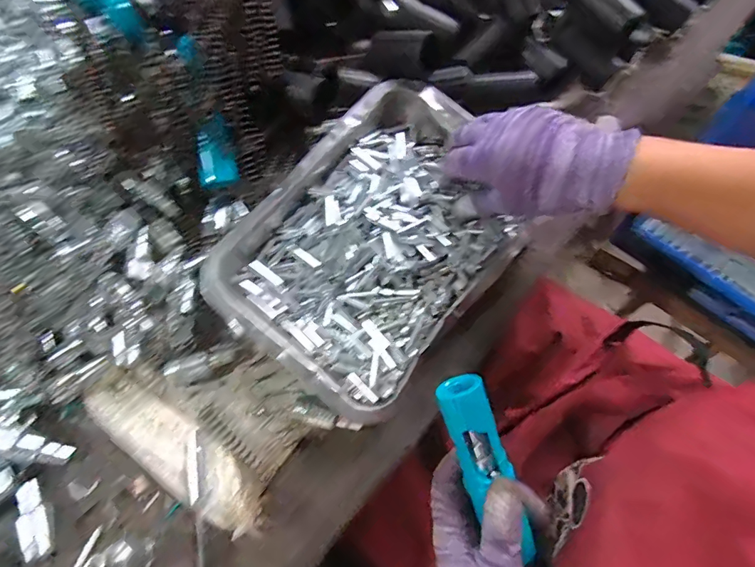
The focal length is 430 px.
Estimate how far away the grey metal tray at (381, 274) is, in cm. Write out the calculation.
Opposite edges: (471, 114), (271, 354)
True size ≈ 25.1 cm
Size in pixels = √((471 - 271)² + (354 - 114)²) = 312 px
Distance = focal length · true size / size in pixels = 430 · 25.1 / 312 = 34.6 cm
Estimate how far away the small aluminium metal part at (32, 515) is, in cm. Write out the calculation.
Opposite edges: (29, 480), (38, 560)
True size ≈ 5.8 cm
Size in pixels = √((38 - 29)² + (560 - 480)²) = 81 px
Distance = focal length · true size / size in pixels = 430 · 5.8 / 81 = 30.8 cm
